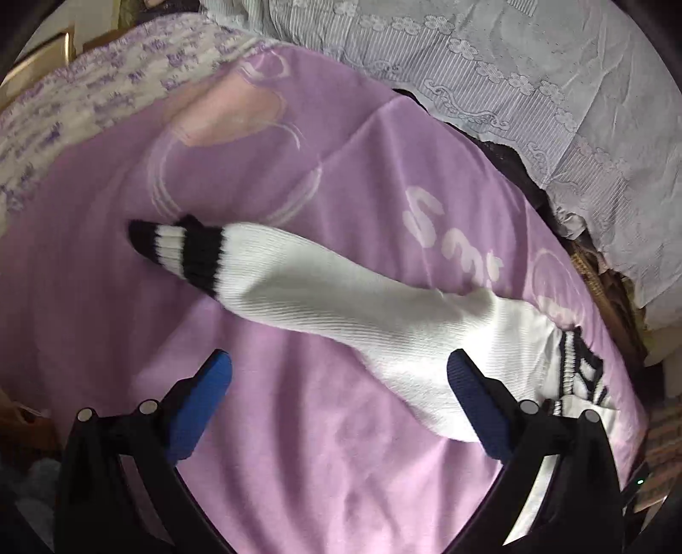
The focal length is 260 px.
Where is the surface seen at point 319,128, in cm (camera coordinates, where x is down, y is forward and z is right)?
(-15.3, 23.4, -1.8)

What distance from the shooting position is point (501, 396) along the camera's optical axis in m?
0.068

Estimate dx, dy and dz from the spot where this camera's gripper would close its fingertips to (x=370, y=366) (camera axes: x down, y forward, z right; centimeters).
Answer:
(1.2, 0.4, 1.8)

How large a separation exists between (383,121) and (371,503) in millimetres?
356

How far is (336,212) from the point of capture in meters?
0.188

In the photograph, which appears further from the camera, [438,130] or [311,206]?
[438,130]

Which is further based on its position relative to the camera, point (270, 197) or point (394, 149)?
point (394, 149)

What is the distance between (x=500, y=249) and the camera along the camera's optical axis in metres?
0.262

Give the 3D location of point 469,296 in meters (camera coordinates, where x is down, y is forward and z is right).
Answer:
(0.015, 0.202, 0.112)

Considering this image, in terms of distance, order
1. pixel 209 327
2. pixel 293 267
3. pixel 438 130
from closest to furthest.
pixel 209 327 → pixel 293 267 → pixel 438 130

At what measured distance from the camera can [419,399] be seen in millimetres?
136

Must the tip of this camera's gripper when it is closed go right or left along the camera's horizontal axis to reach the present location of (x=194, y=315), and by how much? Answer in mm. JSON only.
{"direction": "left", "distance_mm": 74}

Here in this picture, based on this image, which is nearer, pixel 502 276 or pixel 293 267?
pixel 293 267

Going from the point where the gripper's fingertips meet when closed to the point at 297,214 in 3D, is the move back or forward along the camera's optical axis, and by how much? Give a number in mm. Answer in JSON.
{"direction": "forward", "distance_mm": 42}

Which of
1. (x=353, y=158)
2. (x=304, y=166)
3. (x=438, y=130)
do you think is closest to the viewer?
(x=304, y=166)

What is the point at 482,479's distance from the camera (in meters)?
0.136

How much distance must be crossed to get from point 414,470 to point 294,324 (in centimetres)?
11.7

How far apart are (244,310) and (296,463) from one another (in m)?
0.081

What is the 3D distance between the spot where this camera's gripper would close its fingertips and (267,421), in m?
0.052

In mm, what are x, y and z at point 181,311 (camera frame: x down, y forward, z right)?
(16, 118, -81)

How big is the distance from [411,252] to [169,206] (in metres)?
0.179

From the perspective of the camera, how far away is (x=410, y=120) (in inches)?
11.60

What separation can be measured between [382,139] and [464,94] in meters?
0.283

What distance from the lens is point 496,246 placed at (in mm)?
259

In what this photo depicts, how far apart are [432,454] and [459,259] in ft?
0.541

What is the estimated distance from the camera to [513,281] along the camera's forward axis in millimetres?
249

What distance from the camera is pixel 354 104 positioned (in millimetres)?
277
